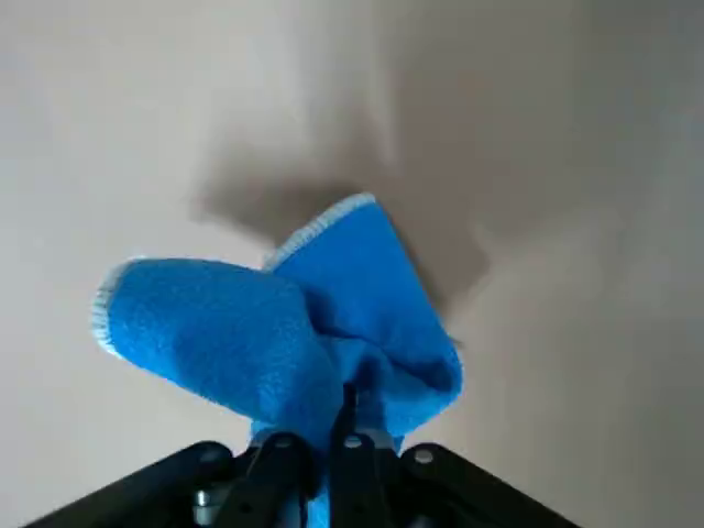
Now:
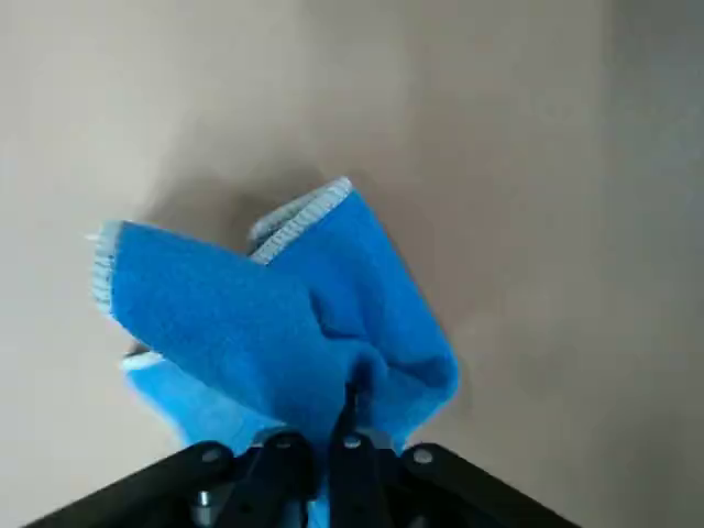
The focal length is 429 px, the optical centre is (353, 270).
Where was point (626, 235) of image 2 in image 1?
[616, 146]
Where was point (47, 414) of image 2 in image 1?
[61, 312]
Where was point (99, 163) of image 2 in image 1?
[79, 64]
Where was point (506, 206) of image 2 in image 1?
[486, 111]
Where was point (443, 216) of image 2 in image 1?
[420, 122]
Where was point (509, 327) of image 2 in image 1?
[488, 242]
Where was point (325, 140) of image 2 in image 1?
[297, 37]
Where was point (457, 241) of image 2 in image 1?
[434, 149]
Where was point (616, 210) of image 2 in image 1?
[606, 117]
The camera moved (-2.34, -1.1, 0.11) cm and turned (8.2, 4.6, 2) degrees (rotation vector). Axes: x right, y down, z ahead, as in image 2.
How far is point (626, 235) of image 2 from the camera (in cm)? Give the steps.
Same point in image 1: (616, 146)
Lens distortion: small
Without the rotation = (616, 146) rotated by (-8.2, -4.6, -2) degrees = (561, 206)
Parallax in x = 561 - 626 = -65 px
Pixels from centre = 561 - 353 = 208 px
Depth = (focal length * move right - pixels from centre * move ahead) / parallax = (429 * (-2.34) - 208 * 0.11) / (-65) = (-1003.86 - 22.88) / (-65) = -1026.74 / (-65) = 15.8 cm
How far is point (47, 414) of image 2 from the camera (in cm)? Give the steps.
Same point in image 1: (61, 312)
Lens distortion: small
Without the rotation = (61, 312) rotated by (-8.2, -4.6, -2) degrees = (1, 392)
Parallax in x = 1 - 47 = -46 px
Pixels from centre = 1 - 353 = -352 px
Depth = (focal length * move right - pixels from centre * move ahead) / parallax = (429 * (-2.34) - (-352) * 0.11) / (-46) = (-1003.86 - (-38.72)) / (-46) = -965.14 / (-46) = 21.0 cm
